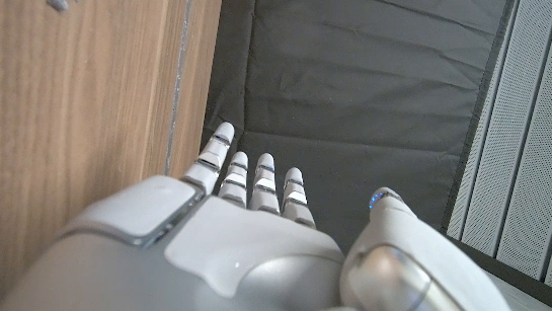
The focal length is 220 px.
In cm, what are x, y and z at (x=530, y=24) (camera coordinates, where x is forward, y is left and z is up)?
(117.1, -136.8, 64.8)

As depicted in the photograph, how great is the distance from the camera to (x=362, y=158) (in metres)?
0.677

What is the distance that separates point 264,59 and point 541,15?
1.578 m

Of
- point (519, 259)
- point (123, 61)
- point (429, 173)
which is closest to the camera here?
point (123, 61)

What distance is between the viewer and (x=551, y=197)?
0.979 m

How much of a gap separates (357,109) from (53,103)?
0.641 metres

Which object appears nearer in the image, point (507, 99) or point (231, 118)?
point (231, 118)

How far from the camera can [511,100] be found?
1.190m

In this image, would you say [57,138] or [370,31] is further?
[370,31]

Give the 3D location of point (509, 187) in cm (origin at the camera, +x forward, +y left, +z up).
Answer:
(113.3, -122.7, -15.7)

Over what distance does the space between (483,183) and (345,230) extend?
44.13 inches

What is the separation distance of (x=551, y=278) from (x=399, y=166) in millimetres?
965

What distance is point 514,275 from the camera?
3.473ft

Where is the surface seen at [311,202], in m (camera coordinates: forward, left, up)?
(0.674, -0.108, -0.130)

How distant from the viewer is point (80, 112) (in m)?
0.142

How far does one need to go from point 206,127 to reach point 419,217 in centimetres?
74.0

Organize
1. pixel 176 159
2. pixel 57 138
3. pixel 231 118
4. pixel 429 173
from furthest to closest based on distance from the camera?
pixel 429 173 > pixel 231 118 > pixel 176 159 > pixel 57 138

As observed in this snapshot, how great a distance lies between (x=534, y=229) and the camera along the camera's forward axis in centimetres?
101.7

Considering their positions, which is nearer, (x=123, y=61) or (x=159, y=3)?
(x=123, y=61)

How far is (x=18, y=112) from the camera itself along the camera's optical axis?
0.105 m

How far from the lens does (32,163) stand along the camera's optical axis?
0.116 m

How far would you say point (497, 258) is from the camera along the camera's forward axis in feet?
3.728

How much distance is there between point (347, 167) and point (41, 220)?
0.649m
